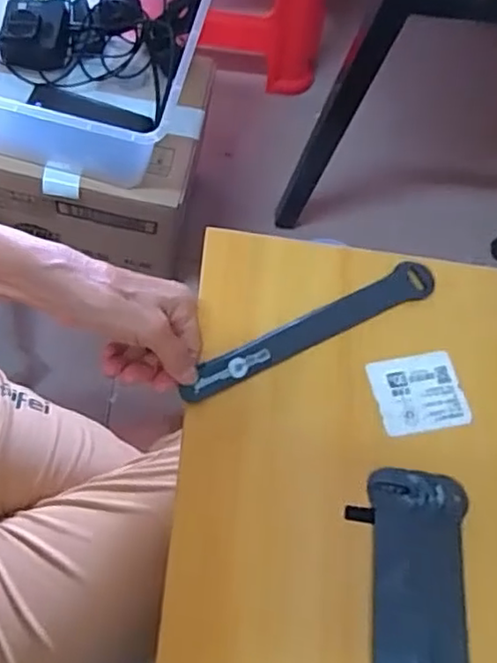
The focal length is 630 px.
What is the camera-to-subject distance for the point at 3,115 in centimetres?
67.8

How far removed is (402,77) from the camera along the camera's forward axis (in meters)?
1.044

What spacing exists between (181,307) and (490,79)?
2.785 ft

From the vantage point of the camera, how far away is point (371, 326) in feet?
1.563

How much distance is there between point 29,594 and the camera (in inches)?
17.26

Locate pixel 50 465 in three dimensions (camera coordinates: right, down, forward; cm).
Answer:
(-16.2, 10.3, 49.7)

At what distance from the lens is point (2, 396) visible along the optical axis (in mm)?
509

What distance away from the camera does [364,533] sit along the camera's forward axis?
436 mm

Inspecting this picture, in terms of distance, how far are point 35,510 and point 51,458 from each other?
0.041 metres

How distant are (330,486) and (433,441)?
78 mm

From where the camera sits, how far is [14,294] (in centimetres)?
37.8

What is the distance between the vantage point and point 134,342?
38.9 cm

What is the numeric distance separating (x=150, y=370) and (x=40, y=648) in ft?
0.647

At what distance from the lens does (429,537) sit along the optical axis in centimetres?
43.7

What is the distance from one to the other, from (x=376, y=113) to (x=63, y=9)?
0.572 m

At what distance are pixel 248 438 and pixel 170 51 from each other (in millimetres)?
522

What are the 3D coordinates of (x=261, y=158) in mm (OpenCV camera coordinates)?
(13, -321, 1122)

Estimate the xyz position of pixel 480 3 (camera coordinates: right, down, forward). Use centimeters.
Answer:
(21.1, -31.5, 60.5)
